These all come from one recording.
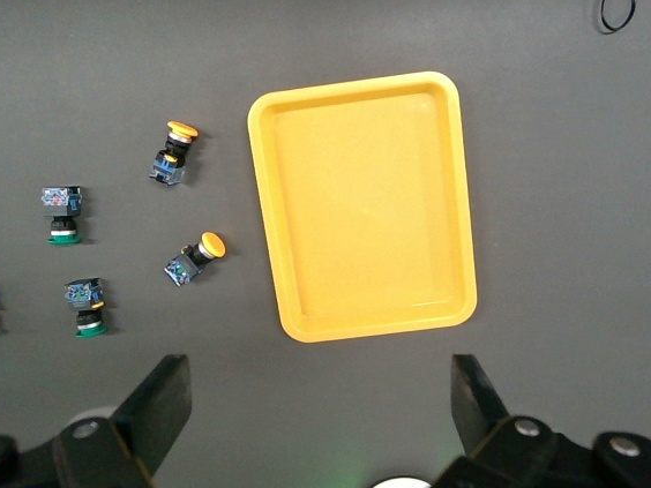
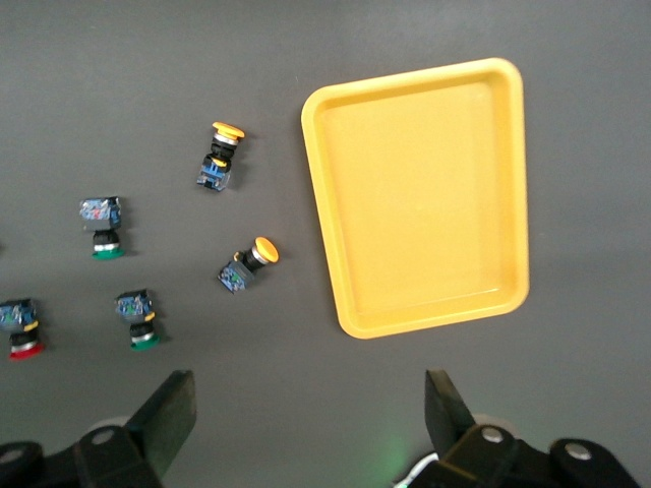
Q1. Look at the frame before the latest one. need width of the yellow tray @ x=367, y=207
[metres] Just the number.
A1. 0.267

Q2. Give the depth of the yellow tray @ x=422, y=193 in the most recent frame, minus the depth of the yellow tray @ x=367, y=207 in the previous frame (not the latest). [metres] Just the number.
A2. -0.079

